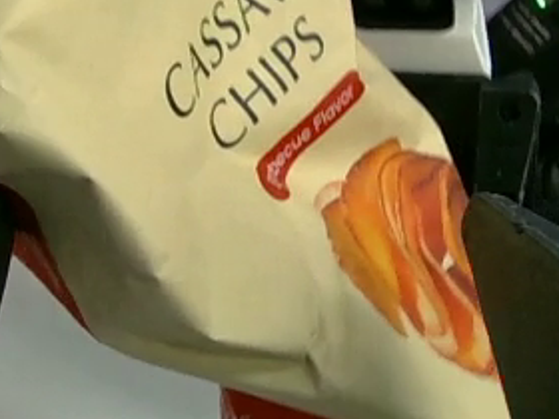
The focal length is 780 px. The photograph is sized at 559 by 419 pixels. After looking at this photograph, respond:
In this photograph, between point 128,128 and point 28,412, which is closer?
point 128,128

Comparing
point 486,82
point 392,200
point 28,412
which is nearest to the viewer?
point 392,200

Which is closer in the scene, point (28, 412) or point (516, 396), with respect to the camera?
point (516, 396)

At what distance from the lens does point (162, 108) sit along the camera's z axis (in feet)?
0.447

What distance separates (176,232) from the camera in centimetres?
13.5

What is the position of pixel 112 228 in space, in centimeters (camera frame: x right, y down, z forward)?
(-2.7, 0.3, 12.5)

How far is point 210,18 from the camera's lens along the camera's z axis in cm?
14.6

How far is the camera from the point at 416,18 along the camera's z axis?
30.4cm

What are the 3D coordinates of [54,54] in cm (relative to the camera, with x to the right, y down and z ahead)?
(-3.4, -2.3, 11.5)

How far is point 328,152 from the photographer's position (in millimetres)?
178

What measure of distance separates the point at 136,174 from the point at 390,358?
0.073 meters

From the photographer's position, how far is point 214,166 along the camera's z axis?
14.7 cm

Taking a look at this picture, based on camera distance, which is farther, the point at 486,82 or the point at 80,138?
the point at 486,82

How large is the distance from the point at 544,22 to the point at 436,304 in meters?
0.229

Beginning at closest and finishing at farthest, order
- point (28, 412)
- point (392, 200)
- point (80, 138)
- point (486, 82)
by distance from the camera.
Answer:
point (80, 138)
point (392, 200)
point (486, 82)
point (28, 412)

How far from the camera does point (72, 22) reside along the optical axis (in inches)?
4.64

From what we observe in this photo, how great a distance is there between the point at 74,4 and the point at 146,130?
25 millimetres

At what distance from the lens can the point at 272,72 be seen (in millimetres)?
159

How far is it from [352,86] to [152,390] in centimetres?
47.5

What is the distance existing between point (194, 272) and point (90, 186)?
0.086ft

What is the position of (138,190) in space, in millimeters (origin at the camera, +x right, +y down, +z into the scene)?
(-23, -3, 128)

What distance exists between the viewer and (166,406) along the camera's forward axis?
1.989ft

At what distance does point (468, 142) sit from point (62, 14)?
216 mm
